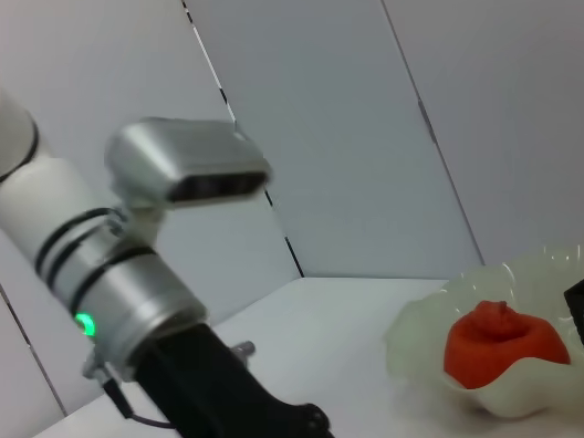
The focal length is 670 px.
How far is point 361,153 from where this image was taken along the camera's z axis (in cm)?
80.8

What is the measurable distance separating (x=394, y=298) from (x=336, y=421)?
258mm

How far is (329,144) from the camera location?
85.2 centimetres

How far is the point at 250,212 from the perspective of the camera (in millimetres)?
1033

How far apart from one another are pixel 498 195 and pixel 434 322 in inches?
6.28

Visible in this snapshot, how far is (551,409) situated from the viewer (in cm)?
46.7

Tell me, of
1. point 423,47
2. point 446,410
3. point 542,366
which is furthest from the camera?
point 423,47

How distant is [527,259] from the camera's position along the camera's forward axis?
1.972ft

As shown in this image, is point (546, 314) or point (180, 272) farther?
point (180, 272)

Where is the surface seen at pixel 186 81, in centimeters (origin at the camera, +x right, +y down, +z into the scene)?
(-15.5, -20.2, 98.0)

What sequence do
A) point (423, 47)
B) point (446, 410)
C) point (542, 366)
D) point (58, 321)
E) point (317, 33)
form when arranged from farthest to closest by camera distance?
point (58, 321)
point (317, 33)
point (423, 47)
point (446, 410)
point (542, 366)

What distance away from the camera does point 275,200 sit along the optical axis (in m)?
1.032

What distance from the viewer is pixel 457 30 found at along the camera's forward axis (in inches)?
24.01

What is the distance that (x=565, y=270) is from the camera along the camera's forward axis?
57.8 cm

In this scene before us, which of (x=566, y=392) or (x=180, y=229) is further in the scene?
(x=180, y=229)

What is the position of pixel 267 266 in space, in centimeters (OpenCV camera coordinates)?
(-3.9, 7.4, 104.9)

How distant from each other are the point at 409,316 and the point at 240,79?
1.625 feet

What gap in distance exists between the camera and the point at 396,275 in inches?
34.11

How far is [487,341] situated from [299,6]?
0.457 metres

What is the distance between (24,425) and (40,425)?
19 millimetres

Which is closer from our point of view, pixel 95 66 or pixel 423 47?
pixel 423 47

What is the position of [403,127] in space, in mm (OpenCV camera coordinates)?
(121, -99, 727)

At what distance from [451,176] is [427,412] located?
0.267 meters
